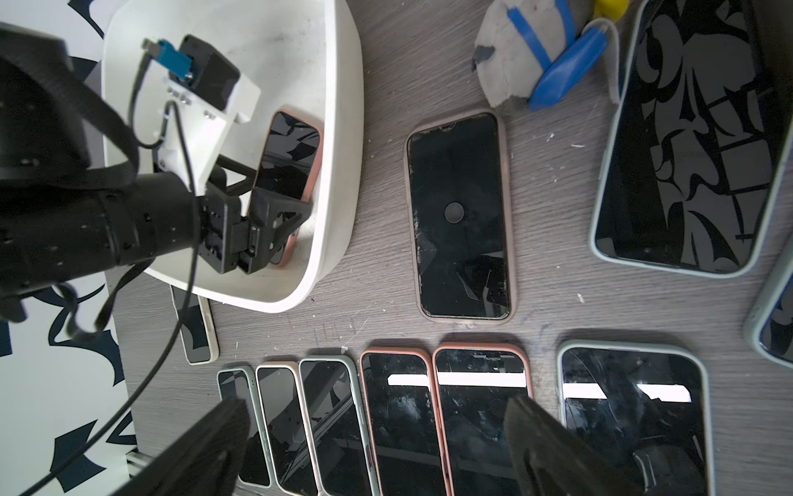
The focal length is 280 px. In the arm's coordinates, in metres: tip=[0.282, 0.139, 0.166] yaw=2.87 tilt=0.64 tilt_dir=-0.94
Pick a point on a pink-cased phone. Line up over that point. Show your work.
Pink-cased phone: pixel (378, 350)
Going straight down, the gripper lands at: (484, 303)
Offset right in the image ≈ -0.100 m
Offset up in the image ≈ -0.059 m
Image right, in the arm's axes = (cos(yaw), sin(yaw)) = (cos(2.87), sin(2.87)) = (-0.963, 0.268)
Image up, in the arm's axes = (-sin(yaw), cos(yaw)) = (-0.268, -0.963)
Move = offset right × image right + offset up × image up = -0.100 × (-0.963, 0.268) + (-0.059) × (-0.268, -0.963) = (0.112, 0.030) m
New position = tip + move = (0.282, 0.139) + (0.112, 0.030) = (0.394, 0.169) m
Length of the move = √(0.112² + 0.030²) = 0.116 m
Lined up before moving (within 0.02 m)? 0.116 ≥ 0.02, so no
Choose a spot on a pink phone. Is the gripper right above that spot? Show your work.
Pink phone: pixel (400, 397)
Going straight down, the gripper lands at: (484, 303)
Offset right in the image ≈ -0.075 m
Offset up in the image ≈ -0.097 m
Image right, in the arm's axes = (cos(yaw), sin(yaw)) = (cos(2.87), sin(2.87)) = (-0.963, 0.268)
Image up, in the arm's axes = (-sin(yaw), cos(yaw)) = (-0.268, -0.963)
Move = offset right × image right + offset up × image up = -0.075 × (-0.963, 0.268) + (-0.097) × (-0.268, -0.963) = (0.098, 0.073) m
New position = tip + move = (0.282, 0.139) + (0.098, 0.073) = (0.380, 0.212) m
Length of the move = √(0.098² + 0.073²) = 0.122 m
Lined up (within 0.02 m)? 0.122 ≥ 0.02, so no
